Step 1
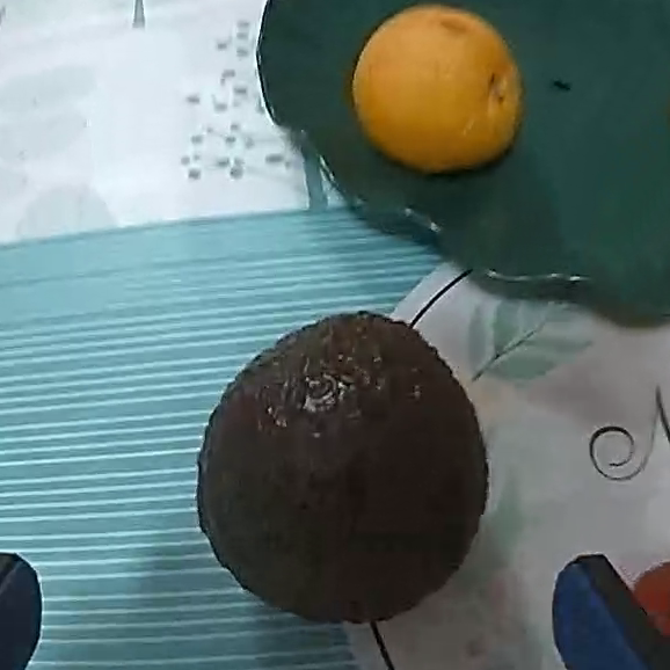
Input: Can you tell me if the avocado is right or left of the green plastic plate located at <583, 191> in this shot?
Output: Left.
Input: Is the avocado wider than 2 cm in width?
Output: Yes.
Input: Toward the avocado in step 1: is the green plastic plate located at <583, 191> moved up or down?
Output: Down.
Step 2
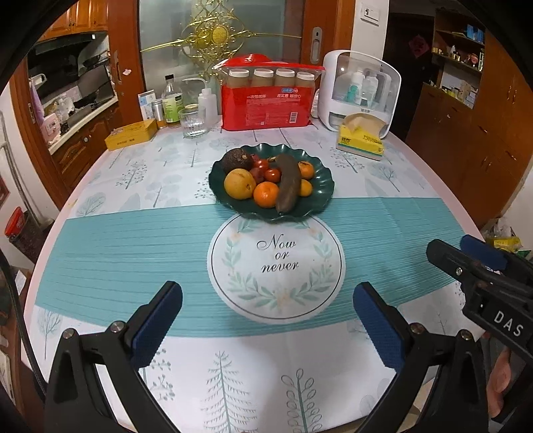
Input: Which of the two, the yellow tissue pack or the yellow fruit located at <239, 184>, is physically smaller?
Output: The yellow fruit.
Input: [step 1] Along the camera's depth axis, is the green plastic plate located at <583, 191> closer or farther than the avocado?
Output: Farther.
